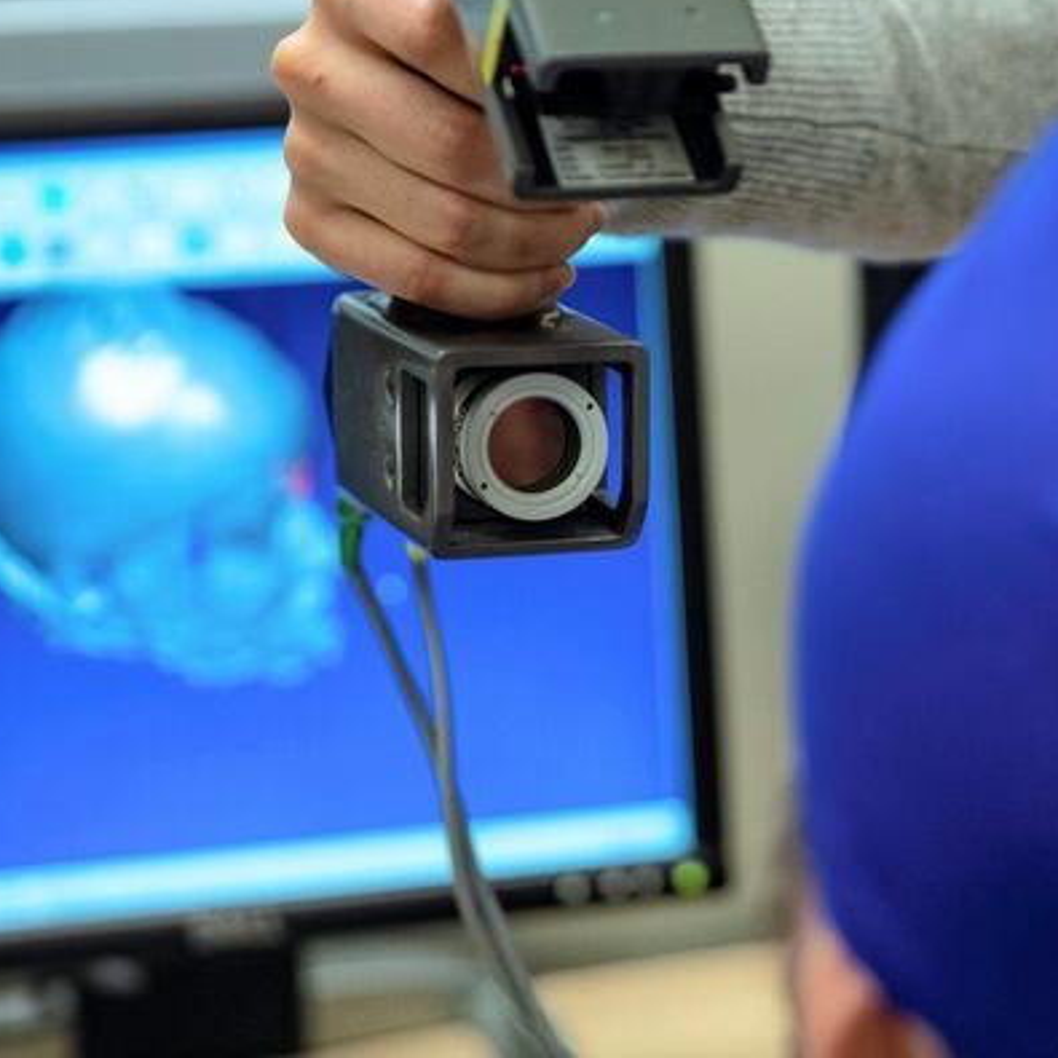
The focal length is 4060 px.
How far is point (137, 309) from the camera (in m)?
1.560
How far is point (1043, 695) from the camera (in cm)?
88.7
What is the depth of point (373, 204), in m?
1.137
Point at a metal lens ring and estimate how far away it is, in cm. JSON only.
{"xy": [571, 462], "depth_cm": 107.6}
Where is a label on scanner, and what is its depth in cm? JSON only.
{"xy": [617, 151], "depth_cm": 101.4}
